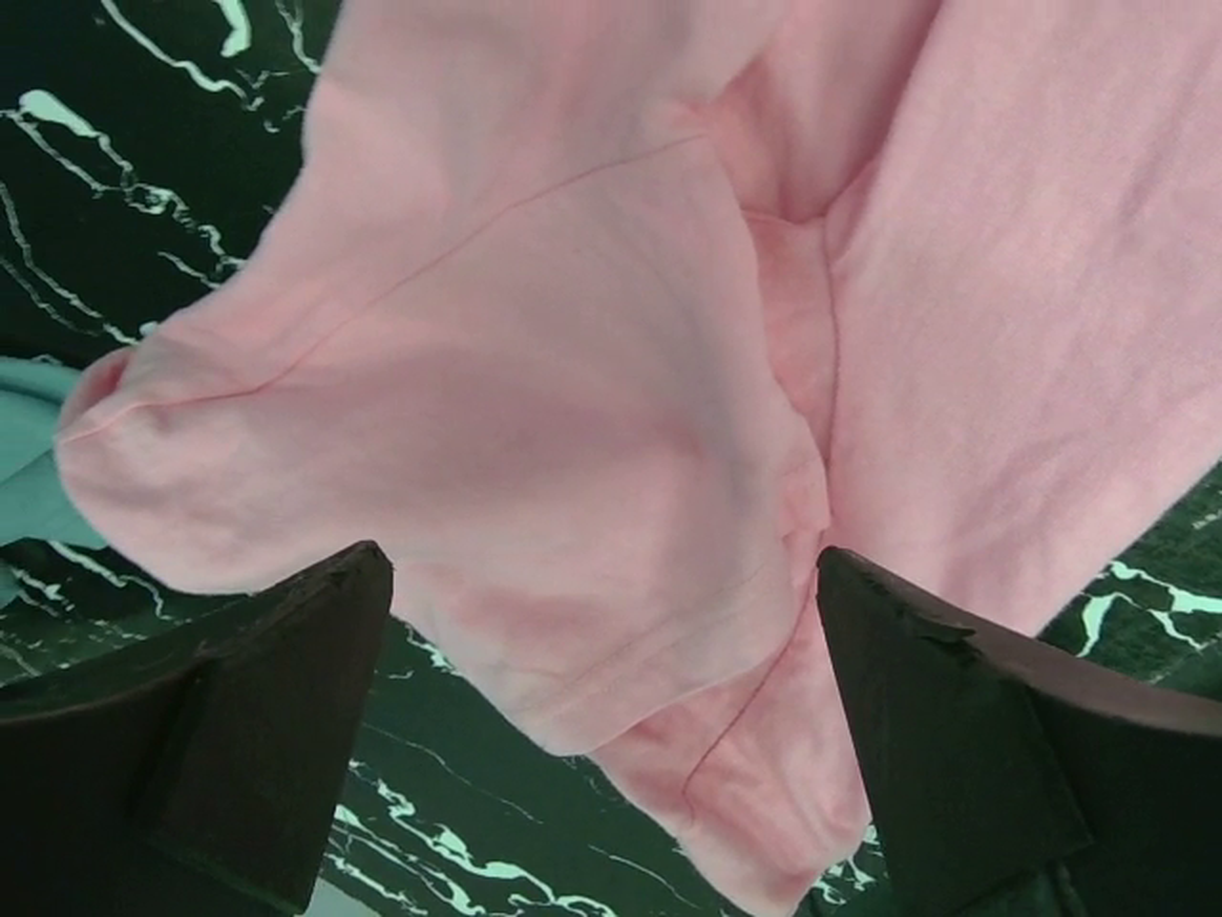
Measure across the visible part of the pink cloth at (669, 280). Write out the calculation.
Physical size ≈ 21.8 cm
Endpoints: (319, 83), (1129, 540)
Size in the image = √((1129 − 319)² + (540 − 83)²) = 930 px
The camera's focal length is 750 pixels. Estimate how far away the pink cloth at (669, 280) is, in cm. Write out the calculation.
Depth = focal length × physical size / size in the image = 750 × 21.8 / 930 = 17.6 cm
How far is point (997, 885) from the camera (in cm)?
8.3
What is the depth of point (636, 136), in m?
0.157
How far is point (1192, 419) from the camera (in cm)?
15.7
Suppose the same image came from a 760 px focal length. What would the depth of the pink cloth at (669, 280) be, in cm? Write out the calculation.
Depth = focal length × physical size / size in the image = 760 × 21.8 / 930 = 17.8 cm
